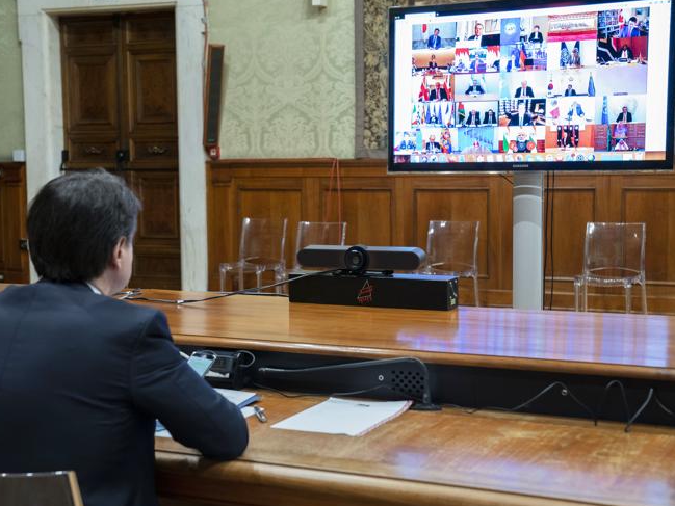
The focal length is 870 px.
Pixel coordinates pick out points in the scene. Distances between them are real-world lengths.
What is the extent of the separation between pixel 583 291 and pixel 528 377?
10.5 feet

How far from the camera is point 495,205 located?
574cm

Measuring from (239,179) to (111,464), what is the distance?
504 cm

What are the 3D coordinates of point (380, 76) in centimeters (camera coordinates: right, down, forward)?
(29, -121, 592)

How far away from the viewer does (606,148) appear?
3.37 m

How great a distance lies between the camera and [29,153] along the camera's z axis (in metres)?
6.83

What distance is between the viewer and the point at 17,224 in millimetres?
6941

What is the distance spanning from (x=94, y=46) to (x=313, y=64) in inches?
76.1

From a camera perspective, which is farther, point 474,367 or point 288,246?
point 288,246

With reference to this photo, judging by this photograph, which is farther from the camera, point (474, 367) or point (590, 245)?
point (590, 245)

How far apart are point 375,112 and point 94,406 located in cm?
477

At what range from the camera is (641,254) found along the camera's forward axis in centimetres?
492

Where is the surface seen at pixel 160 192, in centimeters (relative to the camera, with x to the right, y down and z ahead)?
(-139, -47, 678)

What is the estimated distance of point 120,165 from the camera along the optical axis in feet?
22.4

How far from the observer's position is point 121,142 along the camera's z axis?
683 centimetres

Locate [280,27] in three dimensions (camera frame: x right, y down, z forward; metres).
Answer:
(-0.41, -1.61, 6.16)

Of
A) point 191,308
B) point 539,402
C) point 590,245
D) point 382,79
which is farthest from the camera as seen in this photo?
point 382,79

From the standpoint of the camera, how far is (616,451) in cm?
157

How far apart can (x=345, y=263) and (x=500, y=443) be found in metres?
1.00

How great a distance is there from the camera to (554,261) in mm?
5643

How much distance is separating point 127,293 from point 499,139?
1.58 meters

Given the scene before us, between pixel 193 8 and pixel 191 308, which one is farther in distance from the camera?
pixel 193 8

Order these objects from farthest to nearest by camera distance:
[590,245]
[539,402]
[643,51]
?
[590,245]
[643,51]
[539,402]
